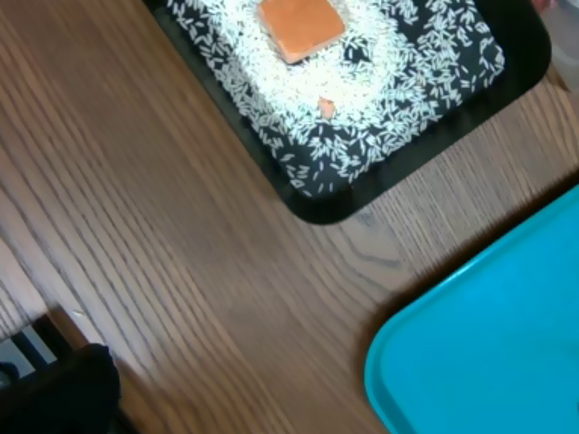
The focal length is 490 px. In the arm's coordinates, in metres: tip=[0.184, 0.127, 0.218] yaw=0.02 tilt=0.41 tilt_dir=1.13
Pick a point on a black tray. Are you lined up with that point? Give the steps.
Black tray: at (318, 204)
Where the gripper would land: (283, 217)
Offset right in the image ≈ 0.022 m
Offset up in the image ≈ 0.009 m
Image right, in the arm's axes = (cos(yaw), sin(yaw)) = (cos(0.02), sin(0.02)) = (1.000, 0.020)
Image up, in the arm's axes = (-sin(yaw), cos(yaw)) = (-0.020, 1.000)
Move = offset right × image right + offset up × image up = 0.022 × (1.000, 0.020) + 0.009 × (-0.020, 1.000) = (0.022, 0.009) m
Goal = tip + move = (0.184, 0.127) + (0.022, 0.009) = (0.206, 0.136) m
Length of the move = √(0.022² + 0.009²) = 0.024 m
Lined up (within 0.02 m)? 0.024 ≥ 0.02, so no
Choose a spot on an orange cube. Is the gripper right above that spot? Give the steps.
Orange cube: at (301, 17)
Where the gripper would land: (283, 217)
Offset right in the image ≈ 0.008 m
Offset up in the image ≈ 0.120 m
Image right, in the arm's axes = (cos(yaw), sin(yaw)) = (cos(0.02), sin(0.02)) = (1.000, 0.020)
Image up, in the arm's axes = (-sin(yaw), cos(yaw)) = (-0.020, 1.000)
Move = offset right × image right + offset up × image up = 0.008 × (1.000, 0.020) + 0.120 × (-0.020, 1.000) = (0.006, 0.120) m
Goal = tip + move = (0.184, 0.127) + (0.006, 0.120) = (0.190, 0.247) m
Length of the move = √(0.006² + 0.120²) = 0.120 m
Lined up (within 0.02 m)? 0.120 ≥ 0.02, so no
